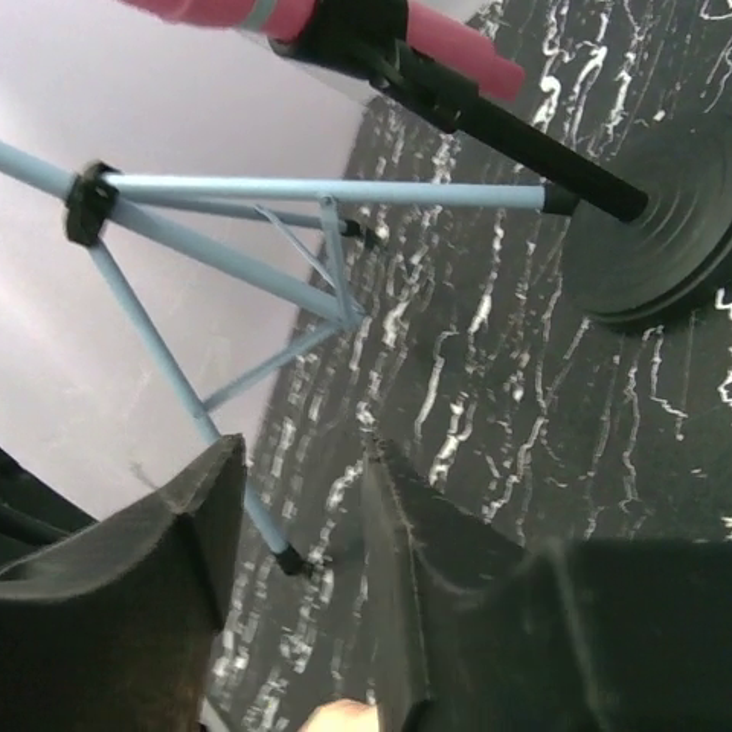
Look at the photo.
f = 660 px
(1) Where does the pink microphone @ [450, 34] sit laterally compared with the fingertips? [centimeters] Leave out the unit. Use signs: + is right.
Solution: +6.4
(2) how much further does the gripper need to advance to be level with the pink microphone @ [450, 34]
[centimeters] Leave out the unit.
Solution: 22.9
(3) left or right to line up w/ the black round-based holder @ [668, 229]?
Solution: right
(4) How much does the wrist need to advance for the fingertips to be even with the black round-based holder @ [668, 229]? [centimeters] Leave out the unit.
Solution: 16.0
